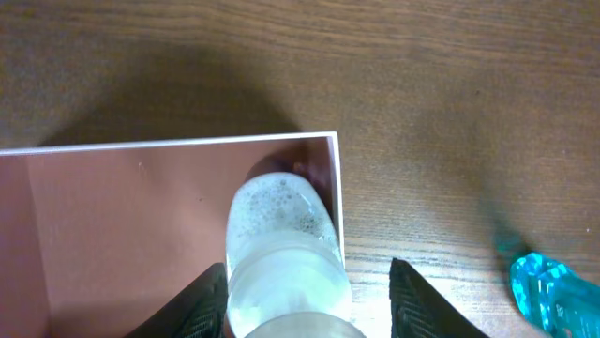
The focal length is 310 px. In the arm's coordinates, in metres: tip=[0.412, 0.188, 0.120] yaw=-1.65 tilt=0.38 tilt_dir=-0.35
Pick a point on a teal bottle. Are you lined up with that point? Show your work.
Teal bottle: at (557, 299)
Where the gripper would land: (278, 204)
Offset right in the picture ≈ 0.189 m
Offset up in the picture ≈ -0.060 m
Picture right, in the arm's axes = (cos(yaw), sin(yaw)) = (cos(-1.65), sin(-1.65)) = (-0.079, -0.997)
Picture up, in the arm's axes = (-sin(yaw), cos(yaw)) = (0.997, -0.079)
Move = offset right × picture right + offset up × picture up = 0.189 × (-0.079, -0.997) + (-0.060) × (0.997, -0.079) = (-0.075, -0.184) m
Target = tip + move = (0.412, 0.188) + (-0.075, -0.184) = (0.337, 0.004) m
Distance to move = √((-0.075)² + (-0.184)²) = 0.199 m
Lined up (within 0.02 m)? 0.199 ≥ 0.02, so no
